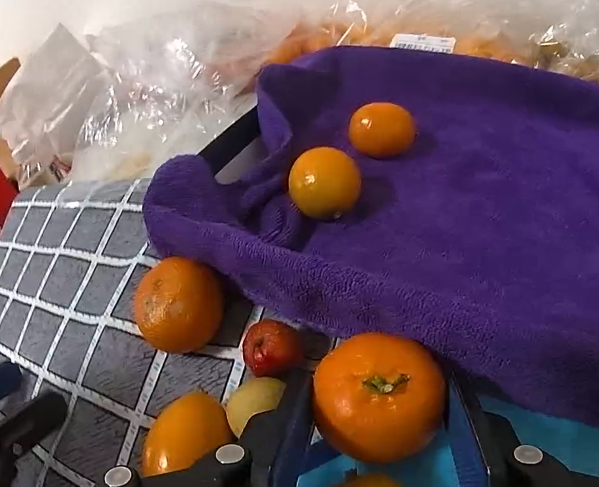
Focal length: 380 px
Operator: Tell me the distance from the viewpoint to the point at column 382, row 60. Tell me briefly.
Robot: Roughly 26 centimeters.
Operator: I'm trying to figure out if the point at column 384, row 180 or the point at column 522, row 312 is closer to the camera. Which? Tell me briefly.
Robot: The point at column 522, row 312, it seems.
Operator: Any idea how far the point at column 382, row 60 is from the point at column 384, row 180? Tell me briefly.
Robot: Looks like 12 centimeters.
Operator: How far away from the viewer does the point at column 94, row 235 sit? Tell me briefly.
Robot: Approximately 23 centimeters.
